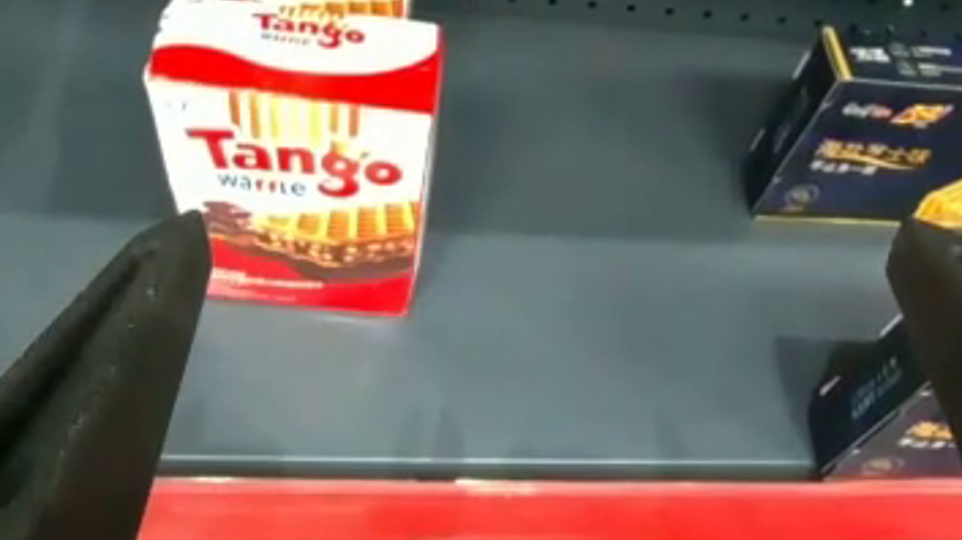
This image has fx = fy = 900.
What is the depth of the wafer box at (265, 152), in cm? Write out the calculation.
Actual size ≈ 10.1 cm
Edges: (160, 140), (428, 171)
Size in the image = √((428 - 160)² + (171 - 140)²) = 270 px
Depth = focal length × actual size / size in the image = 900 × 10.1 / 270 = 33.7 cm
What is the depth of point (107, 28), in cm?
51.9
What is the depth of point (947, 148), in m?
0.466
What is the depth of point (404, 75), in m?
0.324
